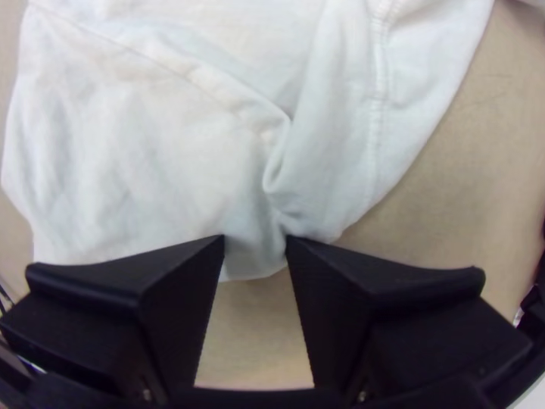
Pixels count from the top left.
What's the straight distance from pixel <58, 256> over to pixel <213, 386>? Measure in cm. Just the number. 14.2
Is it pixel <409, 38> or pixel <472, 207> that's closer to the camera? pixel <409, 38>
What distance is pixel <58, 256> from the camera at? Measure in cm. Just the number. 11.3
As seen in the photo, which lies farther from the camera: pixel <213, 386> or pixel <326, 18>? pixel <213, 386>
